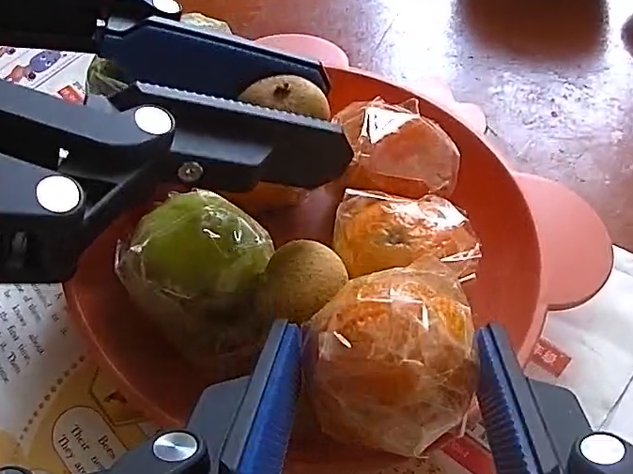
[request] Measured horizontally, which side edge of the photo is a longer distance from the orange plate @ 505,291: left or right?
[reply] Left.
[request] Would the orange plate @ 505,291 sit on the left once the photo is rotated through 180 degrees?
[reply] Yes.
